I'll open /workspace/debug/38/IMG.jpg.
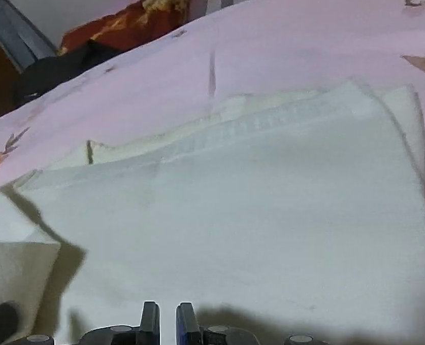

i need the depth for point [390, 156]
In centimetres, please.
20.6 cm.

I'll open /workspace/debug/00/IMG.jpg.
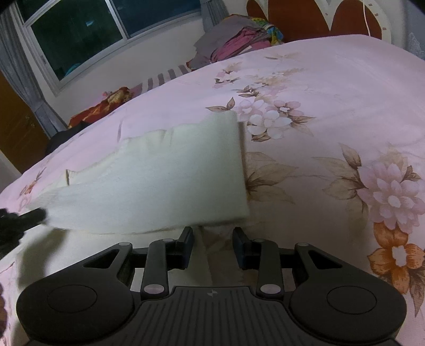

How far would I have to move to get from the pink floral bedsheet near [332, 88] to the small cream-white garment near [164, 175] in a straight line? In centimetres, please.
29.1 cm.

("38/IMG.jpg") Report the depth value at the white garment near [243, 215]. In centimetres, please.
22.1 cm.

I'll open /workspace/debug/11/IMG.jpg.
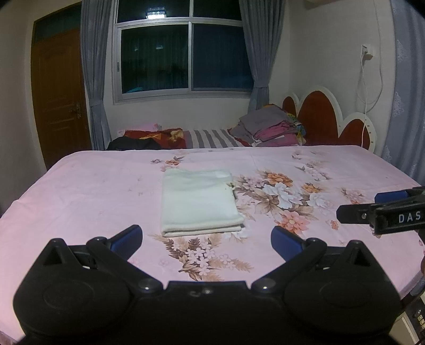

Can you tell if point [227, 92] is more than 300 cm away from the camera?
No.

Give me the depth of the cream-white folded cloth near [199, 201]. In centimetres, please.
46.4 cm.

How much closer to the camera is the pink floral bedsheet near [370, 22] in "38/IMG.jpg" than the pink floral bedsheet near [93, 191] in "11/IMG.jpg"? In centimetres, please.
20.7 cm.

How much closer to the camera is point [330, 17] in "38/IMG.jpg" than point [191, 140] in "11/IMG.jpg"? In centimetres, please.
151.8 cm.

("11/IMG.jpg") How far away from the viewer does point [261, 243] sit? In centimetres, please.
38.3 cm.

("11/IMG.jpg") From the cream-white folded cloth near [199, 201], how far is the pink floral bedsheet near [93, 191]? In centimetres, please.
33.4 cm.

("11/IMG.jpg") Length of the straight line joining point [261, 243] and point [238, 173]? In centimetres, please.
32.3 cm.

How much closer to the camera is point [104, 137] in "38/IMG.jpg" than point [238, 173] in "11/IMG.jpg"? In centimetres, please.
30.9 cm.

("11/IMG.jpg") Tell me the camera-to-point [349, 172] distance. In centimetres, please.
70.3 cm.

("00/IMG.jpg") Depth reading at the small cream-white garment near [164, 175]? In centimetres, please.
22.3 cm.

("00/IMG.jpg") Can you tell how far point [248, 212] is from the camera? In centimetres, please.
16.9 cm.

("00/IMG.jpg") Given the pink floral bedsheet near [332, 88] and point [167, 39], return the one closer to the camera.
The pink floral bedsheet near [332, 88].

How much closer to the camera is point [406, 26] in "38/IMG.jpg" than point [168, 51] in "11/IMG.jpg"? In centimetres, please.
153.5 cm.

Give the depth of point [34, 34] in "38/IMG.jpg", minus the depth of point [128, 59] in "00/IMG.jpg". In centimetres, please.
37.8 cm.

